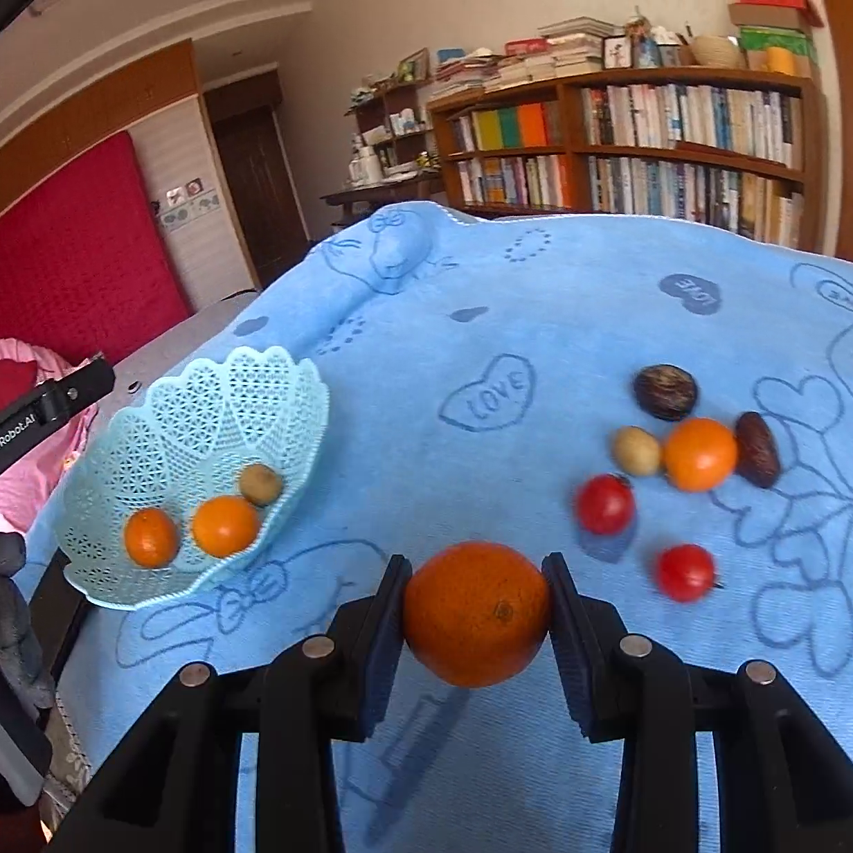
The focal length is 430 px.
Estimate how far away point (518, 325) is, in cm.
34.4
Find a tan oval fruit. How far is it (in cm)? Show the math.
Location: (635, 451)
Opposite edges: (636, 426), (636, 476)
Size in the image = 476 - 426 = 50 px
True size ~ 2.6 cm
Depth = focal length * true size / size in the image = 430 * 2.6 / 50 = 22.4 cm
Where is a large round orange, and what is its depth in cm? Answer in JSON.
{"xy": [478, 613], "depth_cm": 9.4}
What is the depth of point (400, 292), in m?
0.43
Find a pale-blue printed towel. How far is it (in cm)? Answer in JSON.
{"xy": [550, 333], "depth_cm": 32.8}
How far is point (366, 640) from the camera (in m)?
0.08
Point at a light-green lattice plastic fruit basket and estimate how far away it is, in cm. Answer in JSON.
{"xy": [253, 388], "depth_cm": 29.8}
